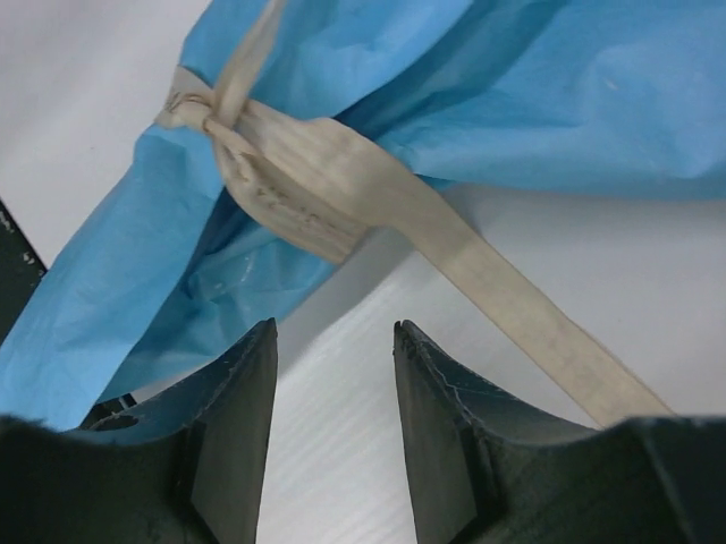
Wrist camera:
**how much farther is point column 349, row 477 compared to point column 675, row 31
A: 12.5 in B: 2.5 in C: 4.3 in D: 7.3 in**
B: 2.5 in

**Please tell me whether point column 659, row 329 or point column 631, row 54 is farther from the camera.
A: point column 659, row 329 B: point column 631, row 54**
A: point column 659, row 329

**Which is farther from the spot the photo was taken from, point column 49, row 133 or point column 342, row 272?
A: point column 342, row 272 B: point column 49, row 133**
B: point column 49, row 133

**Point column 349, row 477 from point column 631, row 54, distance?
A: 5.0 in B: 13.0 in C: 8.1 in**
C: 8.1 in

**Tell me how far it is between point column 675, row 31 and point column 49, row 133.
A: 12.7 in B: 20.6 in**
A: 12.7 in

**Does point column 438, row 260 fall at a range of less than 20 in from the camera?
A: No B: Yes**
B: Yes

